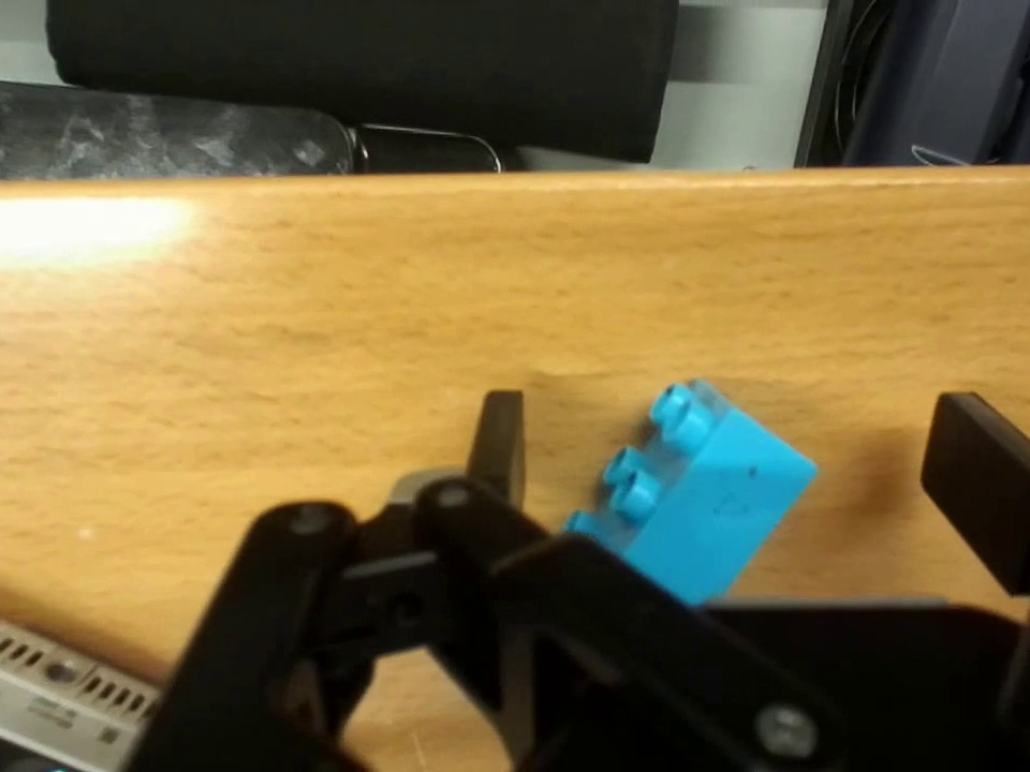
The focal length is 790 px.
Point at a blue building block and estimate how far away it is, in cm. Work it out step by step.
Position in the image: (701, 491)
Edge pixels: (625, 447), (758, 546)
Apparent size = √((758 − 625)² + (546 − 447)²) = 166 px
Physical size ≈ 3.5 cm
Distance from the camera = focal length × physical size / apparent size = 790 × 3.5 / 166 = 16.7 cm
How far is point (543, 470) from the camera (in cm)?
17.7
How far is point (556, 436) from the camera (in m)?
0.17
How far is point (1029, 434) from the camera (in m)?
0.18
